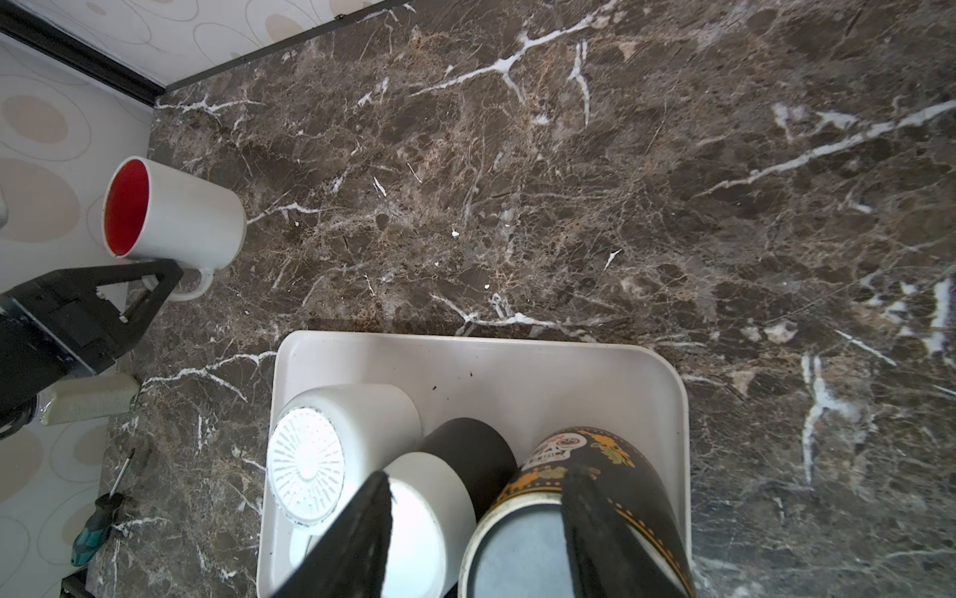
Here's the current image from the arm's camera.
Which direction of camera yaw, left or right, would bring the mug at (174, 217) closer to the middle of the image?
Left.

From the wrist camera's view, on which side of the gripper, left or right, could another object sit without sharing the mug's side?
Right.

